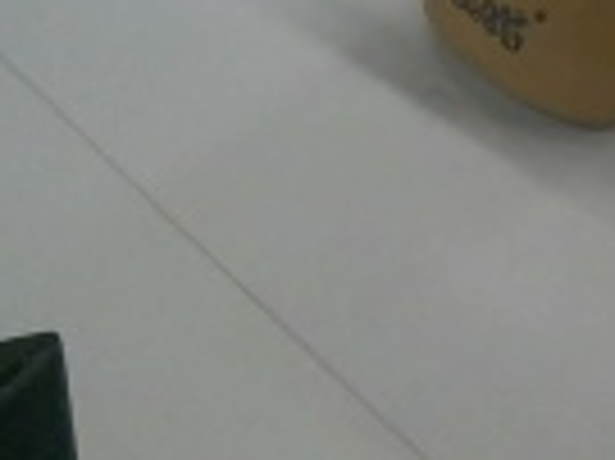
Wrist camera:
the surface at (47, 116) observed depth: 32 centimeters
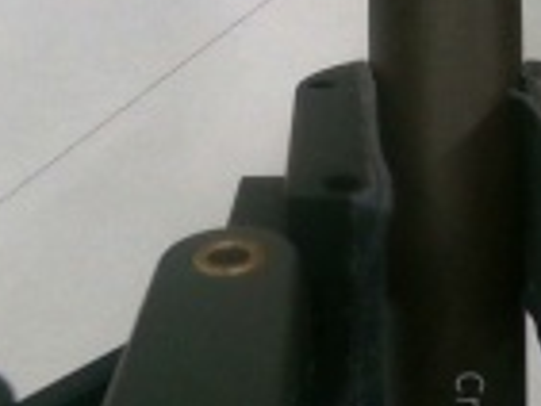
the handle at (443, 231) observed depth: 9 centimeters
